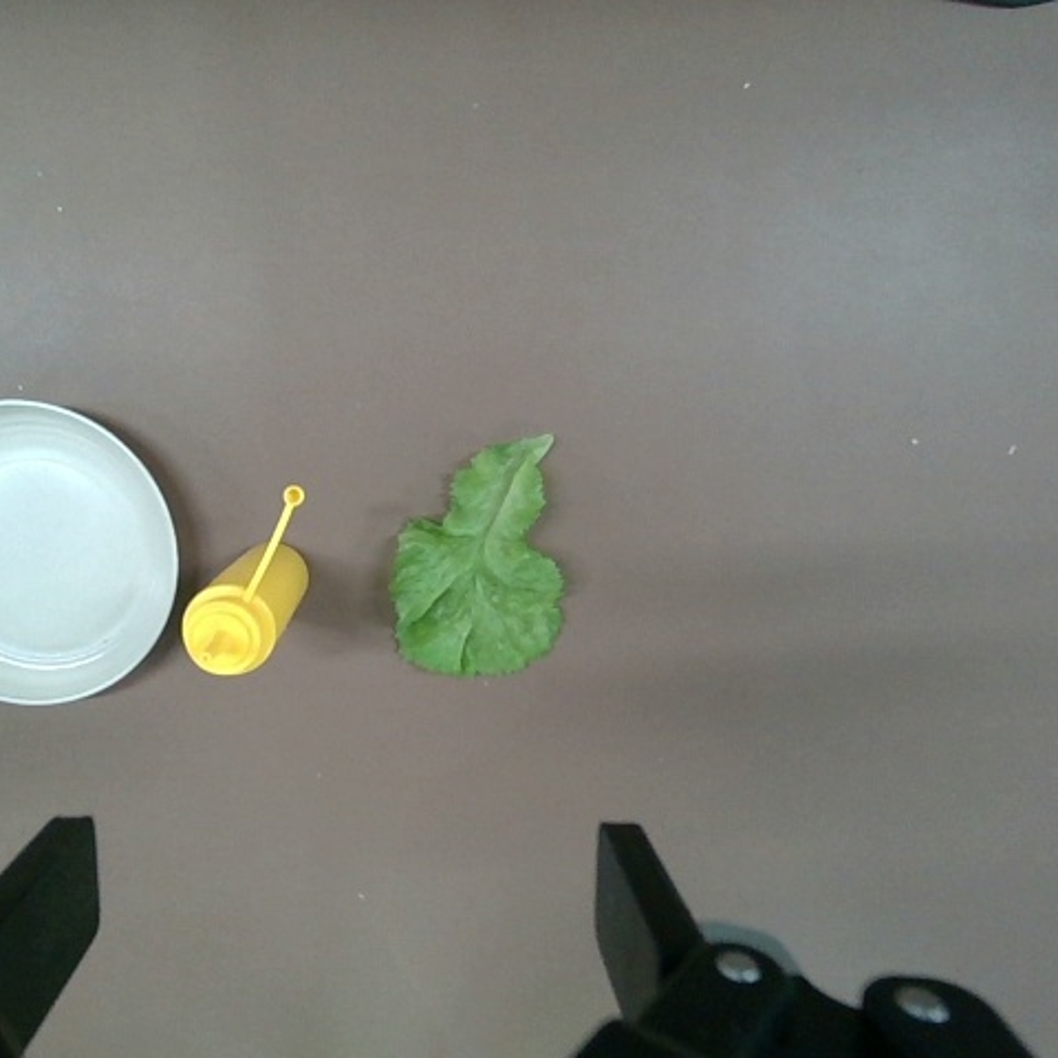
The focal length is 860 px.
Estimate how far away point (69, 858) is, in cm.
13.8
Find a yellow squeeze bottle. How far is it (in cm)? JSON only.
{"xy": [236, 618], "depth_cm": 41.6}
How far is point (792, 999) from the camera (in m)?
0.10
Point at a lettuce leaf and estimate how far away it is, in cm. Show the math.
Position in the image: (477, 596)
Edges: (467, 465), (484, 674)
Span in pixels = √((484 - 467)² + (674 - 465)²) = 210 px
Actual span ≈ 14.0 cm
Depth = focal length · actual span / span in pixels = 860 · 14.0 / 210 = 57.3 cm
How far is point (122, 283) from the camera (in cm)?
53.9
